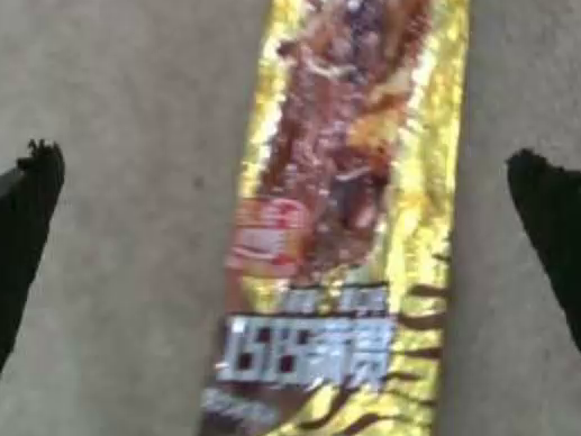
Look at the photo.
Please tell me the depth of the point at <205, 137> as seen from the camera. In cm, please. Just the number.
19.7
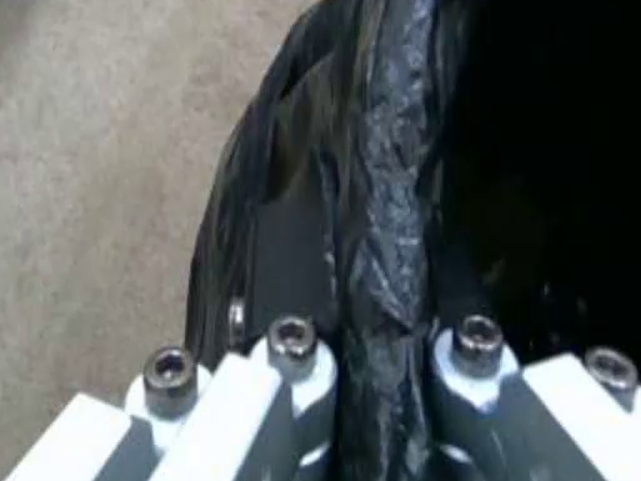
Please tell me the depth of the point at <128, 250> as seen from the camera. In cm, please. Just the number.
46.1
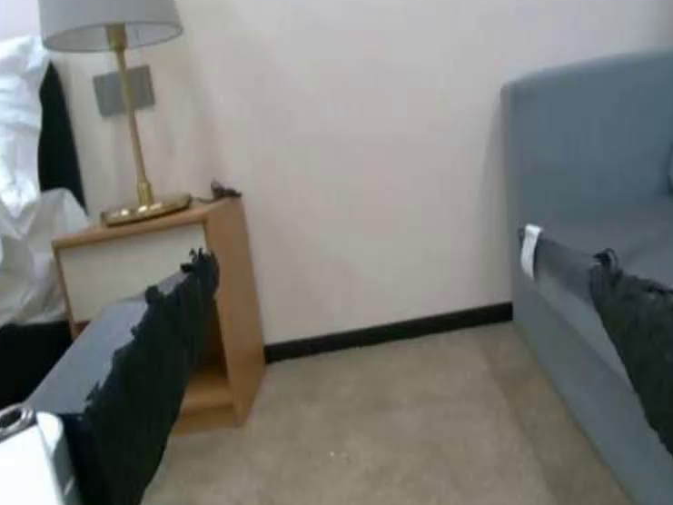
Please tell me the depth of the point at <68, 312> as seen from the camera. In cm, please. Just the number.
115.0
